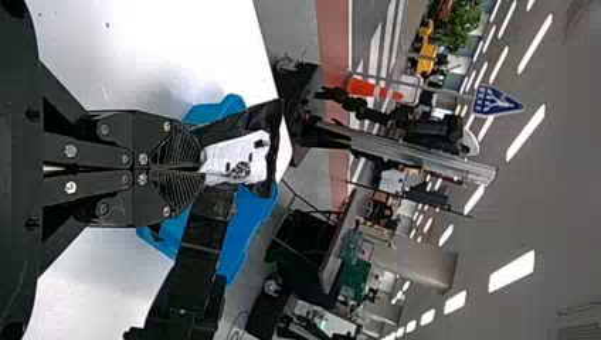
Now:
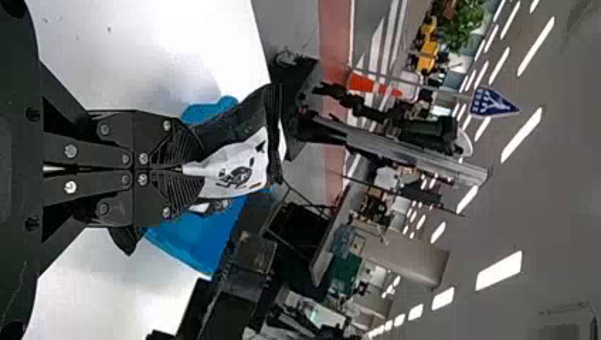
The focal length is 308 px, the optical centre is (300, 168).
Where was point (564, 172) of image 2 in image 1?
[573, 168]
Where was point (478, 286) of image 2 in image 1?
[491, 288]
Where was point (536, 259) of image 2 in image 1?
[547, 260]
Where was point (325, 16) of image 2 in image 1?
[323, 22]
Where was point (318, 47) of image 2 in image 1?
[318, 53]
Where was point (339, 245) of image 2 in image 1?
[348, 251]
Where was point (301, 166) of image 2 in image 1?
[305, 172]
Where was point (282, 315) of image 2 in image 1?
[292, 324]
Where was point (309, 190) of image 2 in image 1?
[315, 196]
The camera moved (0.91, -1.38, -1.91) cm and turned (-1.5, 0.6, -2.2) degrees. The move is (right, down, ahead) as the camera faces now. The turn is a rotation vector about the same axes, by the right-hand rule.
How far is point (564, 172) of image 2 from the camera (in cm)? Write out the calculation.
Same point in image 1: (573, 168)
Lens distortion: small
With the camera's turn undone = (573, 168) rotated by (1.5, -0.6, 2.2) degrees = (567, 170)
Parallax in x = 567 - 564 = 3 px, too small to triangulate
Depth by eye ~ 338.2 cm
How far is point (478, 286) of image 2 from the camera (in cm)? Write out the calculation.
Same point in image 1: (491, 288)
Lens distortion: small
With the camera's turn undone = (491, 288) rotated by (1.5, -0.6, 2.2) degrees = (480, 285)
Parallax in x = 480 - 478 = 2 px, too small to triangulate
Depth by eye ~ 454.3 cm
